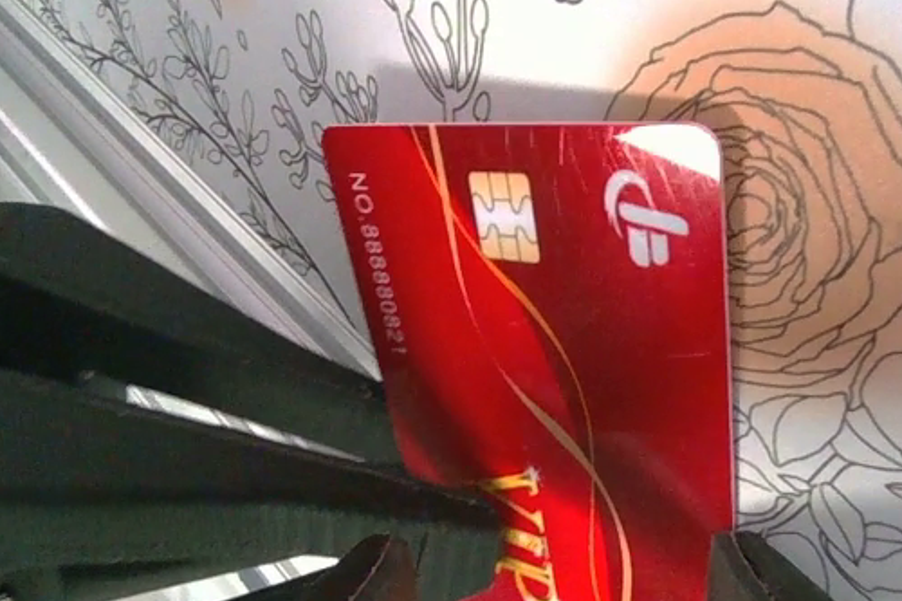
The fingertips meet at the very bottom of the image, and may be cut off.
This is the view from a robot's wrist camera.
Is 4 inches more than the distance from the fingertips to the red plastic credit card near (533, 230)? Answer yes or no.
Yes.
